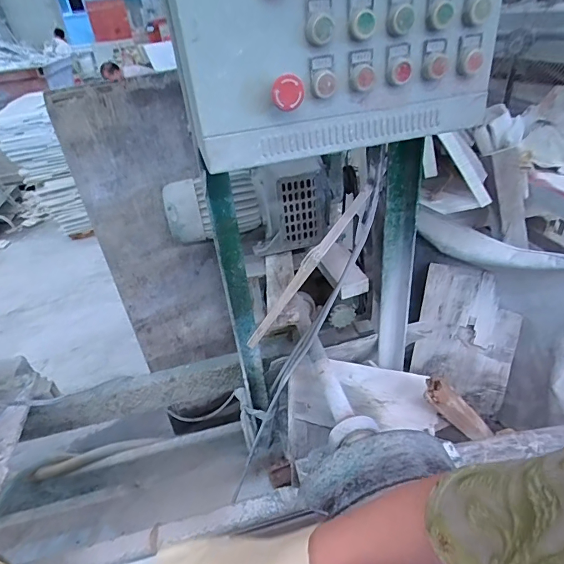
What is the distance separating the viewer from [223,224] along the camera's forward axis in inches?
30.54

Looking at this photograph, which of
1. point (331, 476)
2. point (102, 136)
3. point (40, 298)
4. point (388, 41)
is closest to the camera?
point (388, 41)

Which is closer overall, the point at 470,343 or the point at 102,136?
the point at 102,136

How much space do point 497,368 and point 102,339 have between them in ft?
6.199

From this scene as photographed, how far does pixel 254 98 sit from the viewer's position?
1.612ft

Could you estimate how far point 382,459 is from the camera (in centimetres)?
59.2

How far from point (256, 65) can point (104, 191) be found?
687mm

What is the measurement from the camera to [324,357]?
97.1 centimetres

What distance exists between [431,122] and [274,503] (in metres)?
0.756

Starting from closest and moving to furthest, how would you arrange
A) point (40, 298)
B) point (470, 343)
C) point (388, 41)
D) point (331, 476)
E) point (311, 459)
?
point (388, 41)
point (331, 476)
point (311, 459)
point (470, 343)
point (40, 298)

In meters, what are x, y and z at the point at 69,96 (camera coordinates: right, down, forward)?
(-0.450, -0.393, 0.859)

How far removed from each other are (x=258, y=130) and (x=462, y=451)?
815 mm

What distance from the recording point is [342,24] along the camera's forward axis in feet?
1.479

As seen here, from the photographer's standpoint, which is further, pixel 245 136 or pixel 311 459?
pixel 311 459

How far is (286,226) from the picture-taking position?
1018 mm

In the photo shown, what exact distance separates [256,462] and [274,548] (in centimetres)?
107.8

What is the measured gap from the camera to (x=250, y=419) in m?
1.043

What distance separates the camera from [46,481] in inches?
49.77

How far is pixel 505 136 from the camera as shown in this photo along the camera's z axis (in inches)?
54.89

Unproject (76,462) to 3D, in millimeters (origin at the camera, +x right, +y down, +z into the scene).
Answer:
(-649, 570, 1287)

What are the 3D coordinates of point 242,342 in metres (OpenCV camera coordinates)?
(-0.091, 0.138, 0.931)

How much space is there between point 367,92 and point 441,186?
998mm

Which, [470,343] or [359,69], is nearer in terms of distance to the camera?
[359,69]
